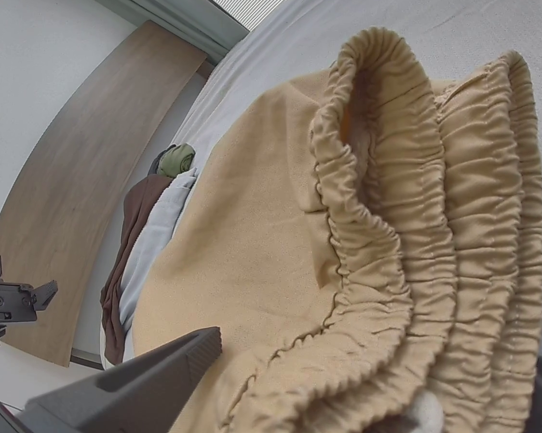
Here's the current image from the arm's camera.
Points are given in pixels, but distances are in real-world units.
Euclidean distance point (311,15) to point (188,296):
17.6 inches
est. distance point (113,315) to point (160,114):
35.5 inches
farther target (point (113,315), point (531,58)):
Point (113,315)
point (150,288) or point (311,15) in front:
Point (150,288)
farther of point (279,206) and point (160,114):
Point (160,114)
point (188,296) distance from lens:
6.2 inches
